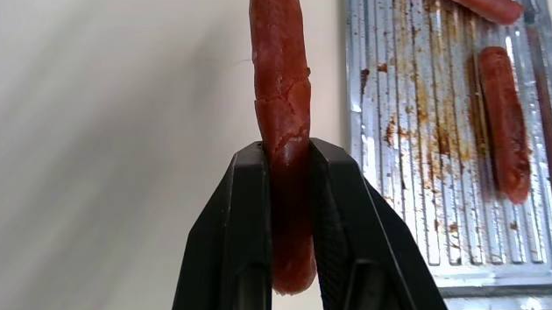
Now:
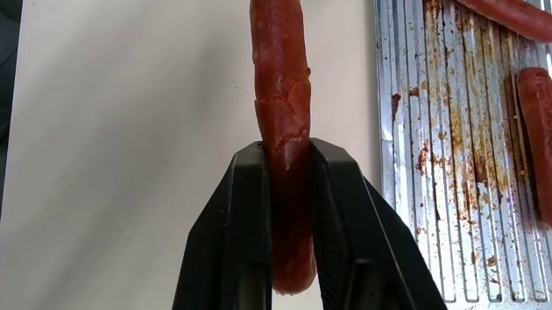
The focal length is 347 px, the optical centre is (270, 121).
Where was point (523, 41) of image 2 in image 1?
[485, 23]
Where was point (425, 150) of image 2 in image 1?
[392, 123]
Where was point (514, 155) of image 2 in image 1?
[476, 129]
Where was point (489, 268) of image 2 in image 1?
[450, 234]
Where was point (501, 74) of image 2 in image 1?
[464, 54]
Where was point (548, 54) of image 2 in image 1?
[507, 36]
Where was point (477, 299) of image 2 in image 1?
[438, 263]
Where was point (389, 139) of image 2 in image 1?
[357, 111]
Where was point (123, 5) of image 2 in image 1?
out of view
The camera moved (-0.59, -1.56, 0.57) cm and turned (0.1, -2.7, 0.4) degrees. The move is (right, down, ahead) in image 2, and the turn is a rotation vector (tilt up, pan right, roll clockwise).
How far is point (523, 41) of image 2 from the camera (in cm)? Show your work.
Same point in image 1: (485, 23)
Lens distortion: small
Corrected for the turn = (485, 23) rotated by (-0.1, 2.7, -0.4) degrees = (507, 19)
Parallax in y = 19 − 41 = -22 px
Pixels from centre = 19 − 121 = -102 px
Depth = (focal length × move down − pixels from centre × move ahead) / parallax = (347 × (-1.56) − (-102) × 0.57) / (-22) = (-541.32 − (-58.14)) / (-22) = -483.18 / (-22) = 22.0 cm
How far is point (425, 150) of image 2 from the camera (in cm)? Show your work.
Same point in image 1: (392, 123)
Lens distortion: small
Corrected for the turn = (392, 123) rotated by (-0.1, 2.7, -0.4) degrees = (411, 123)
Parallax in y = 123 − 150 = -27 px
Pixels from centre = 123 − 121 = 2 px
Depth = (focal length × move down − pixels from centre × move ahead) / parallax = (347 × (-1.56) − 2 × 0.57) / (-27) = (-541.32 − 1.14) / (-27) = -542.46 / (-27) = 20.1 cm
